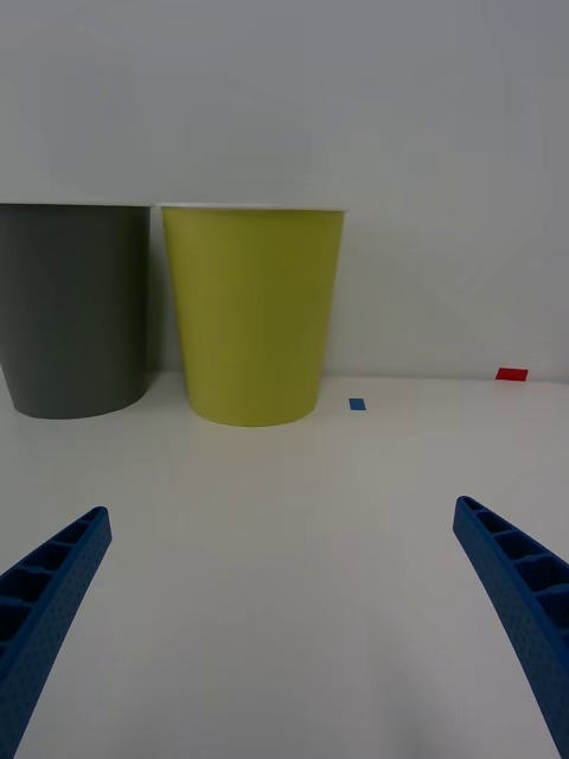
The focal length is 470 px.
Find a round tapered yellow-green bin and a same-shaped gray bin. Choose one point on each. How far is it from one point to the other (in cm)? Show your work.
Round tapered yellow-green bin: pixel (254, 310), depth ≈ 45.6 cm
Same-shaped gray bin: pixel (74, 301), depth ≈ 46.9 cm
Gap across the image ≈ 18.4 cm
Depth gap = 46.9 - 45.6 = 1.3 cm
Straight-line distance = √(gap across the image² + depth gap²) = √(18.4² + 1.3²) = 18.4 cm
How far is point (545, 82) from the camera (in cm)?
54.5
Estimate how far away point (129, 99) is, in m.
0.550
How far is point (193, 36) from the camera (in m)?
0.526
